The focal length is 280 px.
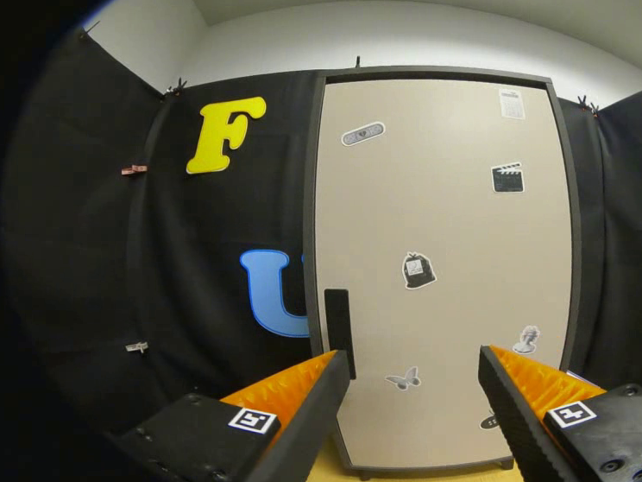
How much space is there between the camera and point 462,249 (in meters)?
0.315

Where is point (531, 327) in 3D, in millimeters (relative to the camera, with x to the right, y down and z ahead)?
(264, 139, 280)

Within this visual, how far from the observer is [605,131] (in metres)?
0.631

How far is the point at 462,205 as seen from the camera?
31.5 centimetres

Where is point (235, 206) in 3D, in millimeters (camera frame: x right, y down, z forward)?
(-278, -120, 865)

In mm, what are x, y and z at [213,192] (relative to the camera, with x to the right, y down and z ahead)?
(-368, -174, 885)

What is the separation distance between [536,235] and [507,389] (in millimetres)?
292

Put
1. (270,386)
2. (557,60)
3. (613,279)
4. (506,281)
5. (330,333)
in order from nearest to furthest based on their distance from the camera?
(270,386) → (506,281) → (330,333) → (613,279) → (557,60)

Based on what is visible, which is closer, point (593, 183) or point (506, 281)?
point (506, 281)

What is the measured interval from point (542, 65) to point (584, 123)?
0.421 metres

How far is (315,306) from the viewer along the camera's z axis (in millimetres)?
374

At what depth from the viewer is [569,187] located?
26.1cm

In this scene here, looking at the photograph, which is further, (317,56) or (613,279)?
(317,56)

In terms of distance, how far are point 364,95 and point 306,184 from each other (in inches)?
6.77

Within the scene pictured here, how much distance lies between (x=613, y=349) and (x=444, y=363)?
3.185 feet

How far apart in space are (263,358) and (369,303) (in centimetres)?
61.9

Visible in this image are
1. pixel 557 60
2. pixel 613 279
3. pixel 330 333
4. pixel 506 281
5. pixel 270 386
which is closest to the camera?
pixel 270 386

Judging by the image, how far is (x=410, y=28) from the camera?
903 mm

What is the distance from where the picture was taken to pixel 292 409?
9.3 cm

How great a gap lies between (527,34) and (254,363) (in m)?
2.111

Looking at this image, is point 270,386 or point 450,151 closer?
point 270,386

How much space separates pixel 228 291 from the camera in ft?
2.756

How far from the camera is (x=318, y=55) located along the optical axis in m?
0.943
